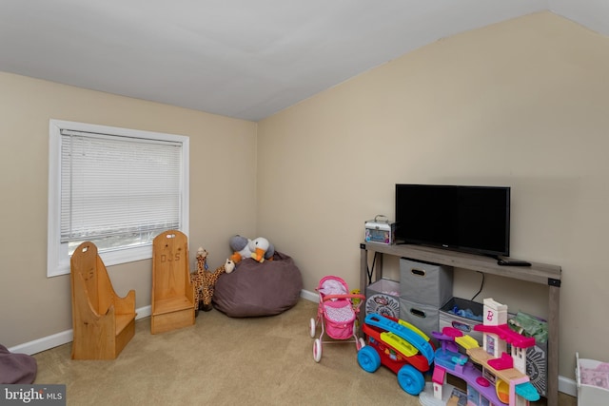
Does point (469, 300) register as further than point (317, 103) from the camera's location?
No

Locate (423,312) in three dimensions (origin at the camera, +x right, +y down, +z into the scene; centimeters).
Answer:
(90, 82, 212)

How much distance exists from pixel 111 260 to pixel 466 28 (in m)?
3.59

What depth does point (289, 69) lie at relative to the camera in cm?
250

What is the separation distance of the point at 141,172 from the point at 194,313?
1.51 m

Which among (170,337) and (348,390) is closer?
(348,390)

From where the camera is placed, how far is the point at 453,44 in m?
2.24

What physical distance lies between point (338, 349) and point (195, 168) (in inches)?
93.3

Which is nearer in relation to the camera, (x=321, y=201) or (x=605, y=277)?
(x=605, y=277)

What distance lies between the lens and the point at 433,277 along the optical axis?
6.80 ft

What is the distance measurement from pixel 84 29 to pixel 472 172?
2.80 m

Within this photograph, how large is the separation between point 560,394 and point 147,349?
2982mm

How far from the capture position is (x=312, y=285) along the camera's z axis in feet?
10.8

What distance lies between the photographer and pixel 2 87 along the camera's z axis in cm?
208

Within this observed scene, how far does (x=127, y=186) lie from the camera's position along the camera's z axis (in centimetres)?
279

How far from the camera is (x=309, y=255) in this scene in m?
3.30

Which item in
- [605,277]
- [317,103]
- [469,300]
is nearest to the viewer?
[605,277]

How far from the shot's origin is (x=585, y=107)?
1.77 metres

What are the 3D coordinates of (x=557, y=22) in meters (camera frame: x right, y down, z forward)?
(1.64, -1.18, 1.83)

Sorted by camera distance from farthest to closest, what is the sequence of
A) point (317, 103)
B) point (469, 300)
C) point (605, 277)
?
point (317, 103) → point (469, 300) → point (605, 277)

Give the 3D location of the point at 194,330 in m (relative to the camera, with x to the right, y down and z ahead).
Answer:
(-1.01, 1.17, 2.59)

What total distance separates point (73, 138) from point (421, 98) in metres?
3.01

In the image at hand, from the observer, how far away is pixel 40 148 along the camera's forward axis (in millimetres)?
2244
